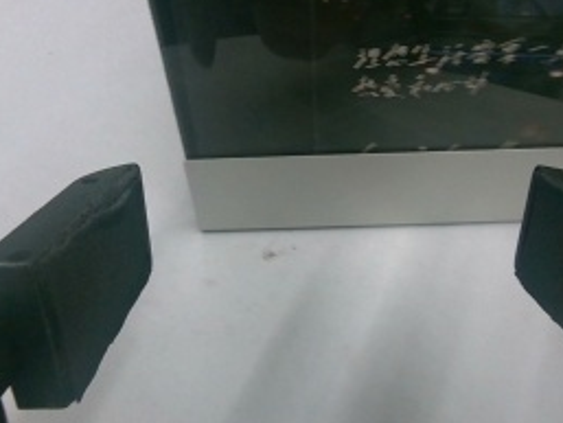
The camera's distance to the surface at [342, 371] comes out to 13.2 cm.
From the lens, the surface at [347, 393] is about 12.9 cm away.
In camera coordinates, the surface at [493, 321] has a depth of 13.6 cm.
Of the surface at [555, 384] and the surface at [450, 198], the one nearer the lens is the surface at [555, 384].
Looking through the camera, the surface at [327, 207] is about 15.2 cm away.
